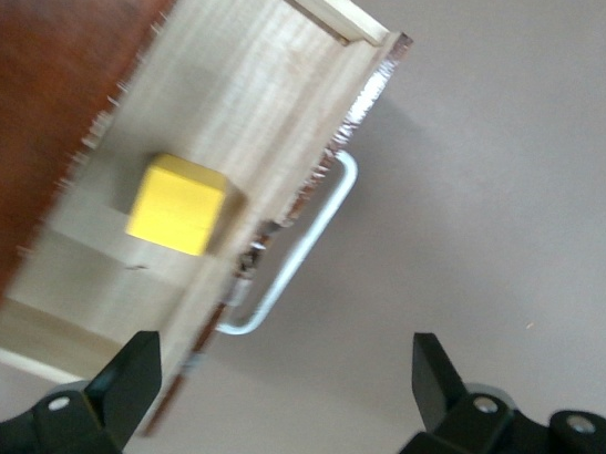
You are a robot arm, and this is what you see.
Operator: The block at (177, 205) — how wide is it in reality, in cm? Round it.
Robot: 5 cm
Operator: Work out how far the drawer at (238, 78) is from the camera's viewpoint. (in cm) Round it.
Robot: 31 cm
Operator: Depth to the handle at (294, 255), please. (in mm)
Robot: 318 mm
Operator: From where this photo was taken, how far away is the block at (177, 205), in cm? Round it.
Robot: 28 cm
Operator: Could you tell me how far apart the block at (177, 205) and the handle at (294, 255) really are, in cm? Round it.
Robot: 9 cm
